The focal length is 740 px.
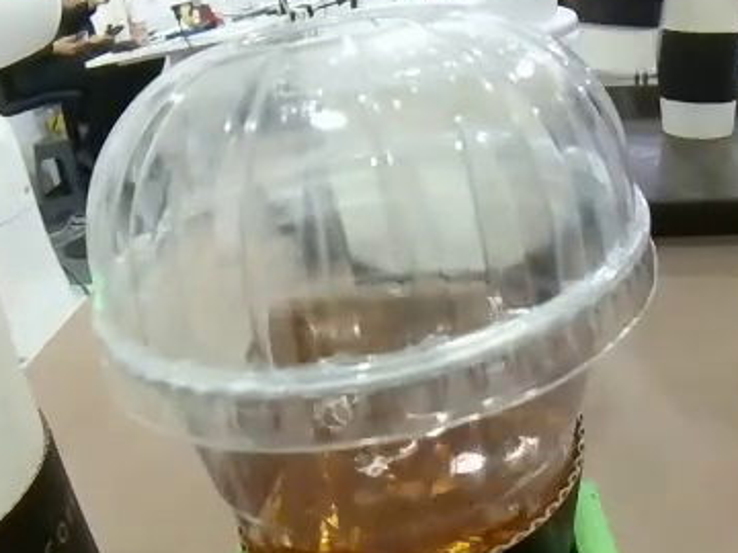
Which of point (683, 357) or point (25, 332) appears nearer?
point (683, 357)

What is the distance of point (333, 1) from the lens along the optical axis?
2456 millimetres

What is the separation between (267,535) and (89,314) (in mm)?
393

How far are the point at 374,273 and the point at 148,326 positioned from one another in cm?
2.8

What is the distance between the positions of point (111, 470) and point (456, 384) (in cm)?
27.3

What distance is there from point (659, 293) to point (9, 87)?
288.7 centimetres

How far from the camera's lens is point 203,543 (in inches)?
10.21

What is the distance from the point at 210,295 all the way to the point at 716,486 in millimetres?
226

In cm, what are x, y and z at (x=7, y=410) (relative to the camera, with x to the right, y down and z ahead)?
(-8.3, 2.9, 15.4)

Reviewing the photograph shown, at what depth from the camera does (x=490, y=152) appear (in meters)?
0.07

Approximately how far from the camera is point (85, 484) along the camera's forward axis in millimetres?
301

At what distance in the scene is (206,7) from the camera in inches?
86.99

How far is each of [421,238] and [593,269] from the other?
0.071 ft

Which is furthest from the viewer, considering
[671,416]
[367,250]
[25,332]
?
[25,332]

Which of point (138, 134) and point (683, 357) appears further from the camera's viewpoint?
point (683, 357)

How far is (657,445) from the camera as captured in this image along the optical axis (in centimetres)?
26.5

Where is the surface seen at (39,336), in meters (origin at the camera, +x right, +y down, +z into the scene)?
(-0.325, 0.056, 0.683)

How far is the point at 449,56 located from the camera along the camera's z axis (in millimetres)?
78

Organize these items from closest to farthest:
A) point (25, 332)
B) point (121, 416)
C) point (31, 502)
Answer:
point (31, 502), point (121, 416), point (25, 332)

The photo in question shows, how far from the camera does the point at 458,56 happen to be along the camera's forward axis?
79 millimetres

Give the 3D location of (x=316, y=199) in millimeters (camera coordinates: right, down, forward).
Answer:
(-5, -8, 74)

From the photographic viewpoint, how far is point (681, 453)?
25.8cm

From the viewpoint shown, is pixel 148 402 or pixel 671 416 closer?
pixel 148 402
